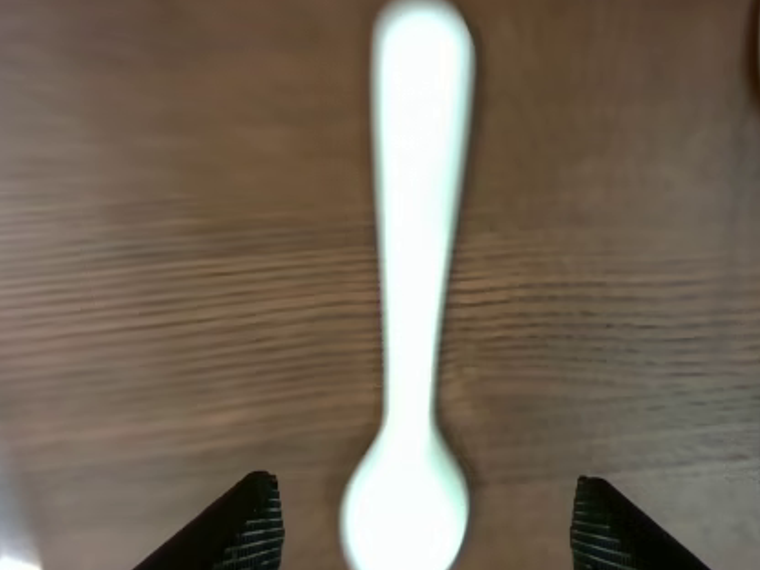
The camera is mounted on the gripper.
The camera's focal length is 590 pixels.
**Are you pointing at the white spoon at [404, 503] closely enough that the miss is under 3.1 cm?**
no

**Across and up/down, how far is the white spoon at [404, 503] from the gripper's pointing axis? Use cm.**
left: 0.6 cm and down: 5.4 cm

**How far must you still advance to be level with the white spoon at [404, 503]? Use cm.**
5.5 cm

